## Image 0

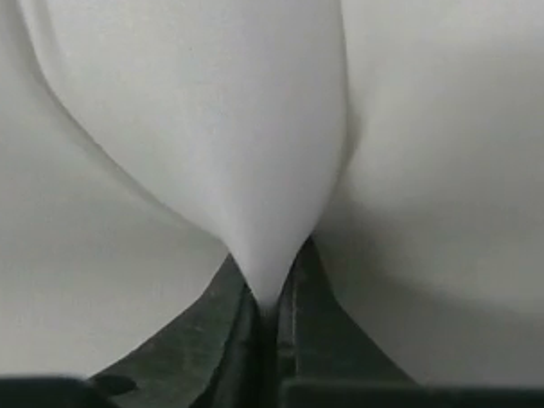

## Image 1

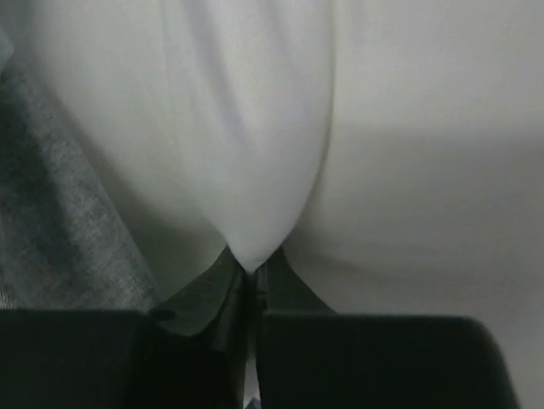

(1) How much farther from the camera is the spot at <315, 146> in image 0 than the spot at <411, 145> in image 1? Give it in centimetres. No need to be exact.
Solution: 2 cm.
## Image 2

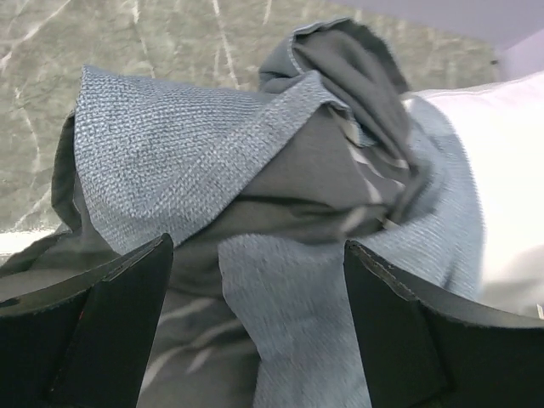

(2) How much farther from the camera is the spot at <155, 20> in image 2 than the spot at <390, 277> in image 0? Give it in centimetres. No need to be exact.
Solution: 23 cm.
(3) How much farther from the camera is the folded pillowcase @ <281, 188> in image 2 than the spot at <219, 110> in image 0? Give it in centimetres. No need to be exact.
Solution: 3 cm.
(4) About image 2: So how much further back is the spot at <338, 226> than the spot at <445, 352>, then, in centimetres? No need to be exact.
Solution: Roughly 12 cm.
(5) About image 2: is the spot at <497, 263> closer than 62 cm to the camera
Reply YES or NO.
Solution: YES.
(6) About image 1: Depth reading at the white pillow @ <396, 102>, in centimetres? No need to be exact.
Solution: Roughly 12 cm.
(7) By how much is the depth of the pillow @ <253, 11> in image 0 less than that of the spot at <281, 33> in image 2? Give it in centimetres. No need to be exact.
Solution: 31 cm.
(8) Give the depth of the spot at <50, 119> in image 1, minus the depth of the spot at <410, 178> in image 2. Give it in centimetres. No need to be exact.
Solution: -9 cm.
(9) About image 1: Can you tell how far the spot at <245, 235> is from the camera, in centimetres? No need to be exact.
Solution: Roughly 13 cm.
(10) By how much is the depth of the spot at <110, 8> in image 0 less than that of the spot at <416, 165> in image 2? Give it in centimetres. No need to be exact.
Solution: 7 cm.
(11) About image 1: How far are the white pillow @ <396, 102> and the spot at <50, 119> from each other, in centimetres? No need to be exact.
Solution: Roughly 11 cm.
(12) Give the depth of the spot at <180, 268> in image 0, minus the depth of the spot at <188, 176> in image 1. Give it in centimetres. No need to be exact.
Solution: 4 cm.
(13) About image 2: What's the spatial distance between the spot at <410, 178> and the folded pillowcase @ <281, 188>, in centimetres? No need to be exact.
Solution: Roughly 10 cm.
